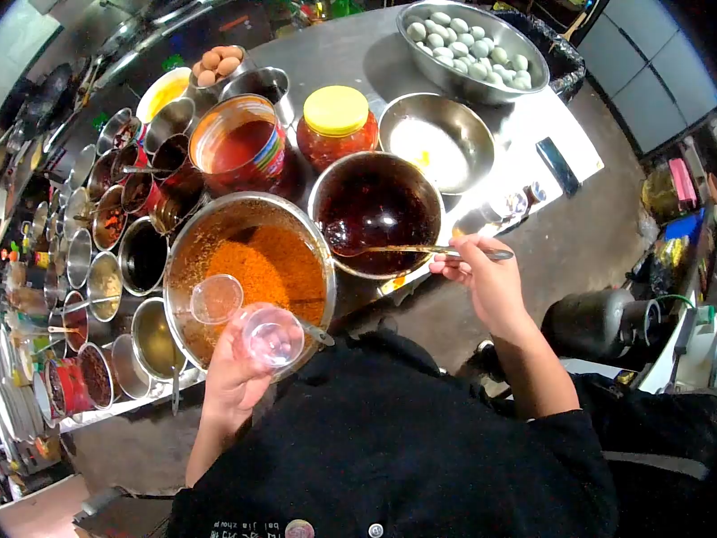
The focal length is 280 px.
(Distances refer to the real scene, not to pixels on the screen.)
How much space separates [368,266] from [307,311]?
134 millimetres

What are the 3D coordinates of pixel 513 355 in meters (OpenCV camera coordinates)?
(0.190, 0.102, 0.285)

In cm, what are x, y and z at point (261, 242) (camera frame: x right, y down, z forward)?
(-17.5, -5.0, 48.0)

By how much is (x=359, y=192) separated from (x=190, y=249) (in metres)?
0.32

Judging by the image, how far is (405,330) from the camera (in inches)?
51.45

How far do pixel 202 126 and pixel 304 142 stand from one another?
0.612ft

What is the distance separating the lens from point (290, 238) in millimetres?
472

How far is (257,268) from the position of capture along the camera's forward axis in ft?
1.57

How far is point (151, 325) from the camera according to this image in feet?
1.47

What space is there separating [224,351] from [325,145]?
324 mm

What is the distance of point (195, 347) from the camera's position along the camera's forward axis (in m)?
0.38

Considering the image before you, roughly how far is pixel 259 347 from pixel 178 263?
254 mm

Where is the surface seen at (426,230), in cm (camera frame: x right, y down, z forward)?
(11.3, -6.4, 44.7)

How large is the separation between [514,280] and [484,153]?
0.34 m

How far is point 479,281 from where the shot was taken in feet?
0.94

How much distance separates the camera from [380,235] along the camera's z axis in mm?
454

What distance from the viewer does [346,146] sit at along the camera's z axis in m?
0.40

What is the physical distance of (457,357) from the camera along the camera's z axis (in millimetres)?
1325
